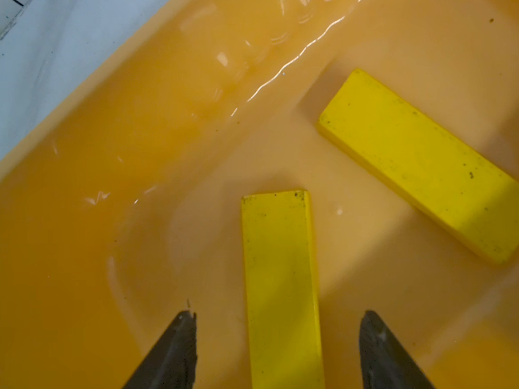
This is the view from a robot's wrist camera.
measured fingertip distance to the yellow bar at (422, 161): 8.2 centimeters
